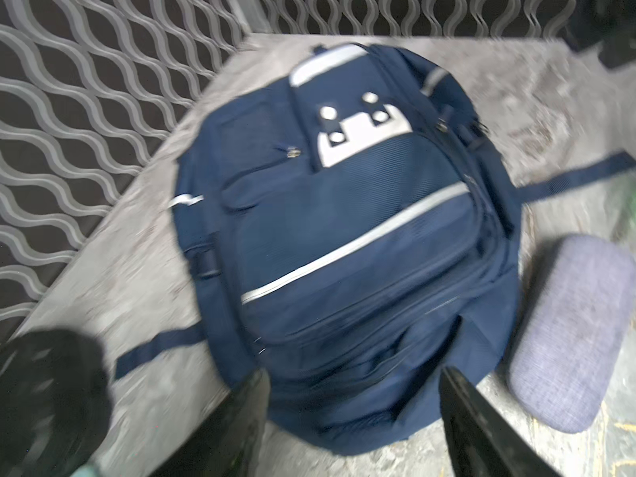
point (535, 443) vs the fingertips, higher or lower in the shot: lower
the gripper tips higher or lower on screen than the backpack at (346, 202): lower
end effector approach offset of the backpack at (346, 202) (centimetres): 18.9
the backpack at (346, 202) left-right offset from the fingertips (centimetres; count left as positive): +1.1
